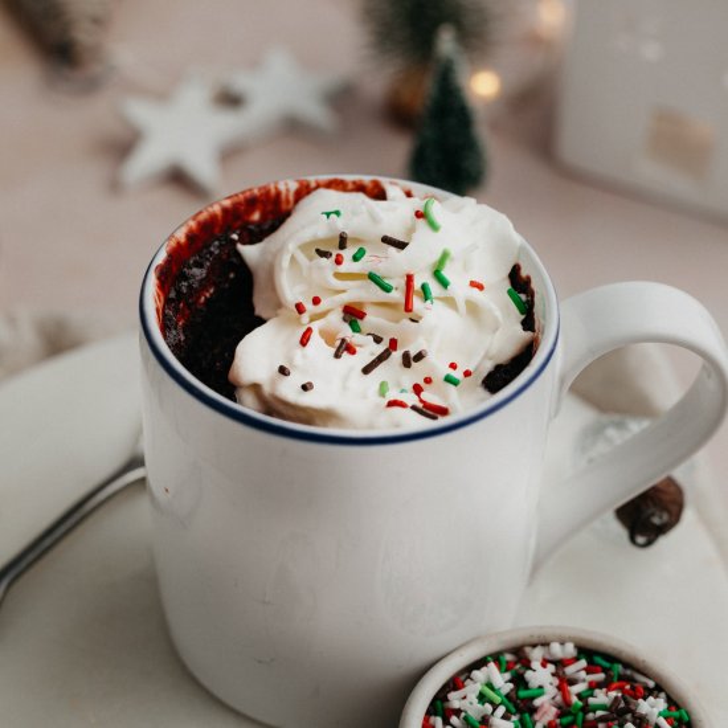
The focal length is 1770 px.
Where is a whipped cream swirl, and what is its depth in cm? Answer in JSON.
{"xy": [380, 311], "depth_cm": 36.6}
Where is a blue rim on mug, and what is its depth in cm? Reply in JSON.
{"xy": [342, 433], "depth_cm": 33.6}
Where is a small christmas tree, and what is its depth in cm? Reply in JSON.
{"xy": [448, 127], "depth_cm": 63.3}
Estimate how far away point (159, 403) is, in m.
0.35
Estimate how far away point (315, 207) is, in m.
0.38
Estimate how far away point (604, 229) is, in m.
0.65
